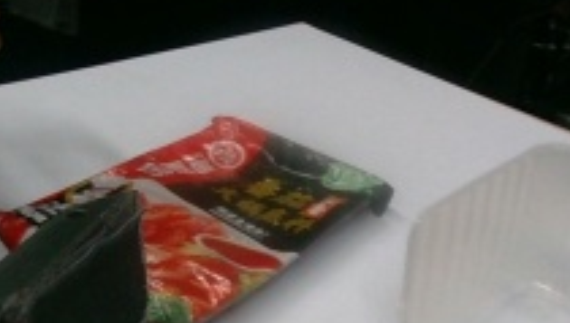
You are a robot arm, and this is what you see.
<question>camera to the spot at pixel (234, 215) distance pls
Use cm.</question>
<answer>36</answer>
<question>How distant is the spot at pixel (104, 142) from the spot at pixel (237, 93) in cm?</question>
<answer>14</answer>
<question>Which is the more faraway one, the spot at pixel (549, 109) or the spot at pixel (237, 93)?</question>
<answer>spot at pixel (549, 109)</answer>
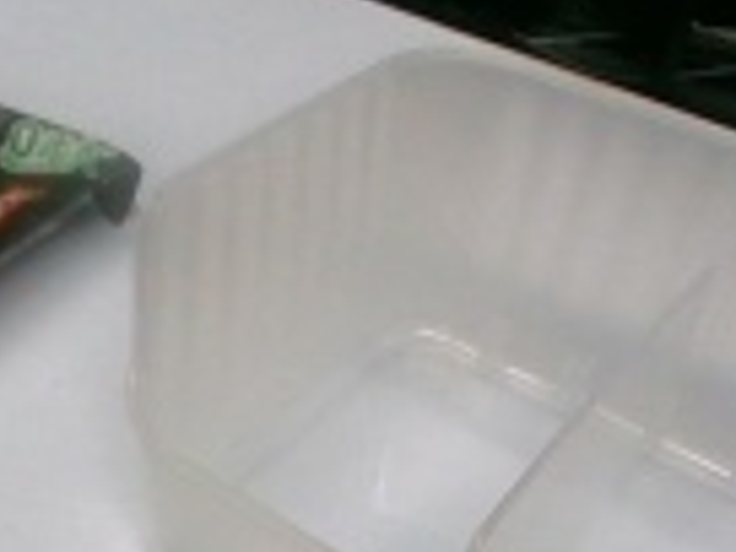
<question>camera to the spot at pixel (354, 94) distance pls
Use cm.</question>
<answer>30</answer>
<question>How distant is the spot at pixel (219, 462) from the spot at pixel (29, 408) in cm?</question>
<answer>6</answer>
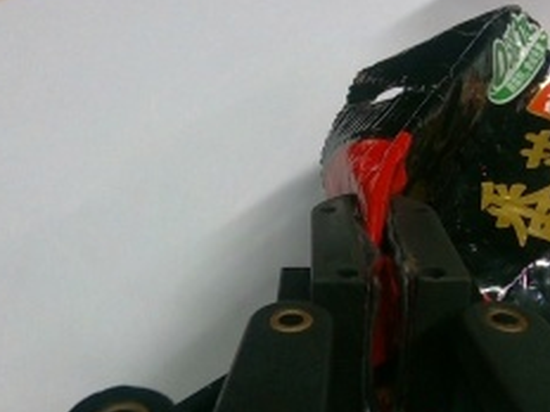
<question>camera to the spot at pixel (333, 22) distance pls
Use cm.</question>
<answer>29</answer>
<question>How distant is the spot at pixel (333, 22) from the spot at pixel (280, 22) in cm?</question>
<answer>3</answer>
